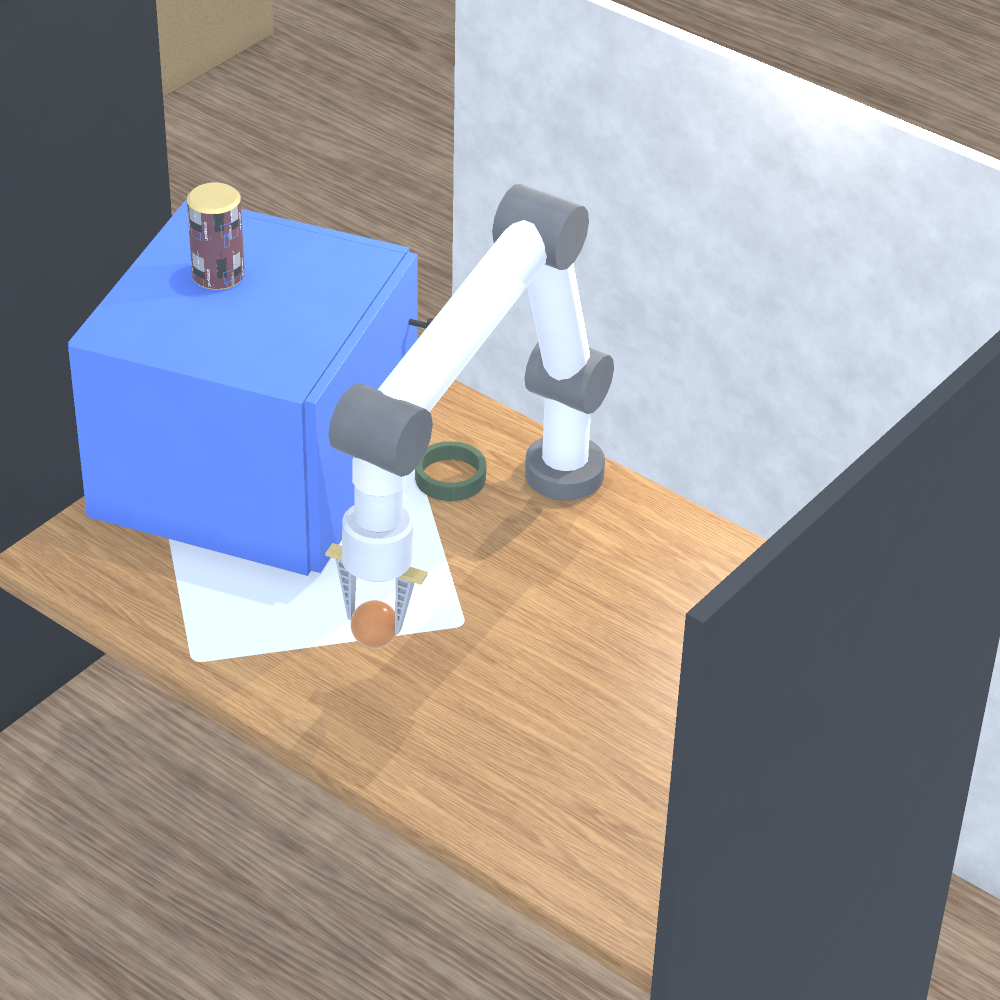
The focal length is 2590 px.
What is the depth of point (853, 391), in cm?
346.6
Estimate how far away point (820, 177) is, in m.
3.311
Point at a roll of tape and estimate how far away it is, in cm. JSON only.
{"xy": [455, 488], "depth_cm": 335.0}
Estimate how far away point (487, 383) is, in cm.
394.9
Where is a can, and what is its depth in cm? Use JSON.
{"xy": [216, 236], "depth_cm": 318.2}
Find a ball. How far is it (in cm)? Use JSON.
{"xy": [373, 624], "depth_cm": 301.8}
